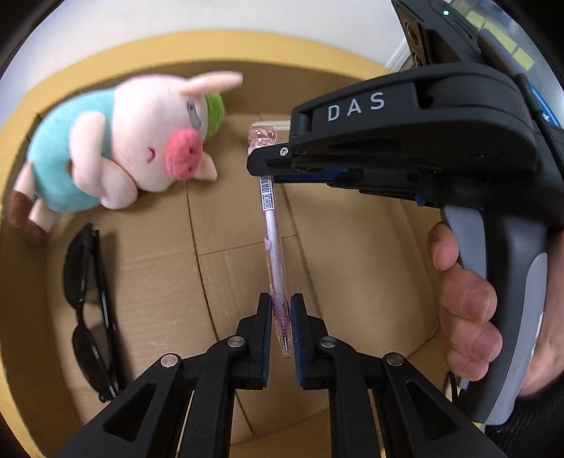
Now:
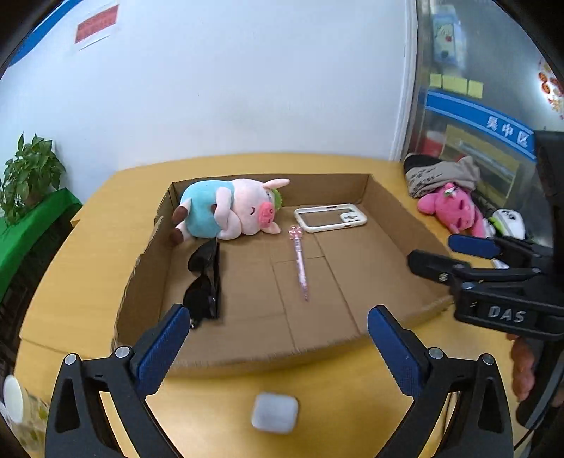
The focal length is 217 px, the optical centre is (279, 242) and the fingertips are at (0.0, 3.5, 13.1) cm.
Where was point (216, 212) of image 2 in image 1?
[75, 175]
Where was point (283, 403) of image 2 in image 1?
out of view
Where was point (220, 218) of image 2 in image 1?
[86, 184]
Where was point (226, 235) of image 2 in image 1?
[112, 204]
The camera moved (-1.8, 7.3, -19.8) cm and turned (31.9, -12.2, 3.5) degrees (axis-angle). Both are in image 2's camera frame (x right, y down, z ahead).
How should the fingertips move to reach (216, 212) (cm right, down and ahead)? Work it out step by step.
In image 1: (75, 175)
Lens distortion: too large to triangulate
Estimated depth ≈ 32.5 cm
Right of the camera ≈ -9.8 cm
Down from the camera ≈ -4.7 cm
From the fingertips = (right, down, depth) − fingertips = (-9.8, -4.7, 32.5) − (0.0, 3.5, 13.1) = (-9.8, -8.2, 19.4) cm
Between the fingers? no
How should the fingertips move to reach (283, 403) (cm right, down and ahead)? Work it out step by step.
In image 1: out of view, so can't triangulate
Estimated depth ≈ 17.2 cm
Right of the camera ≈ 0.4 cm
Down from the camera ≈ 16.0 cm
From the fingertips = (right, down, depth) − fingertips = (0.4, 16.0, 17.2) − (0.0, 3.5, 13.1) = (0.4, 12.5, 4.1) cm
Between the fingers? no
